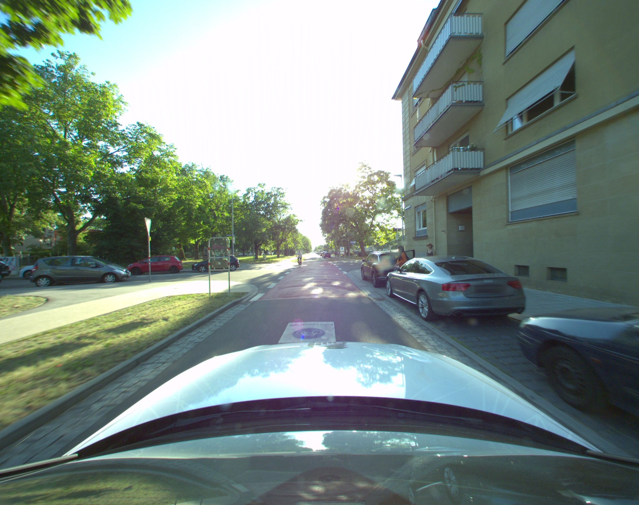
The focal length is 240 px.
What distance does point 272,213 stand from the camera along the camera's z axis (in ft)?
134

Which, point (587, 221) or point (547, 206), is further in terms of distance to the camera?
point (547, 206)

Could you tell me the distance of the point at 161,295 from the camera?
8.90 meters

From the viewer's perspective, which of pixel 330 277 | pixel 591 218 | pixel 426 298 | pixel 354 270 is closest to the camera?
pixel 426 298

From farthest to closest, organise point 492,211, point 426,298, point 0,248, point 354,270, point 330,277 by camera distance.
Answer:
point 0,248, point 354,270, point 330,277, point 492,211, point 426,298

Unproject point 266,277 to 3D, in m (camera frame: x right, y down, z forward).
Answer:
(-3.64, 1.67, 15.13)

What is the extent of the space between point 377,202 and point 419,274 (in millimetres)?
33770

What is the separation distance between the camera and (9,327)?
5.08 metres

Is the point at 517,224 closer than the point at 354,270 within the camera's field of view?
Yes

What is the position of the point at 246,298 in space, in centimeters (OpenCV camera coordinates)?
(-283, 172, 870)

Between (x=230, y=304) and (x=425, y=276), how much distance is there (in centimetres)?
563

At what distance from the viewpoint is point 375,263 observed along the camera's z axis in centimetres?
1038

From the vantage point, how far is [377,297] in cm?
824

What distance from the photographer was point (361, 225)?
43035 millimetres

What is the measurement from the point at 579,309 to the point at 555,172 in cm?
715

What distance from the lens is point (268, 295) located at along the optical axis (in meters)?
9.25

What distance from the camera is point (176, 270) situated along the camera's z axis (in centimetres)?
1982

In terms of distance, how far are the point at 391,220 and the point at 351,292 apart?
38084 millimetres

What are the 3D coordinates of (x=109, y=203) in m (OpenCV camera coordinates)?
(-20.92, -4.62, 23.34)

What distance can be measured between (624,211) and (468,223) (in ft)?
25.2

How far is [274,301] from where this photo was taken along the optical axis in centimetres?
795

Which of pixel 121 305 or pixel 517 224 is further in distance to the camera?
pixel 517 224

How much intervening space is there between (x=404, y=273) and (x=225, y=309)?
522 centimetres
